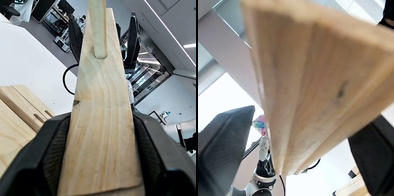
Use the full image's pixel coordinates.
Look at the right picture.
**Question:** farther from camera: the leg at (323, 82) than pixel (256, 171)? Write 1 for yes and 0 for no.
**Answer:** 0

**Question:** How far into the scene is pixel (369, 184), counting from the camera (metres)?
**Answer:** 0.061 m from the camera.

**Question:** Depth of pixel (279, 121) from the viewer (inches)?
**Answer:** Its depth is about 2.7 in.

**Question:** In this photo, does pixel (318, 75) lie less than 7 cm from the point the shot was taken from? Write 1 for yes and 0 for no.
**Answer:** 1

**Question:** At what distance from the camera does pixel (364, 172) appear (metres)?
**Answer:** I'd say 0.067 m.

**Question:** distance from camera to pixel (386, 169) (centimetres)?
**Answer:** It's about 5.0 cm away.

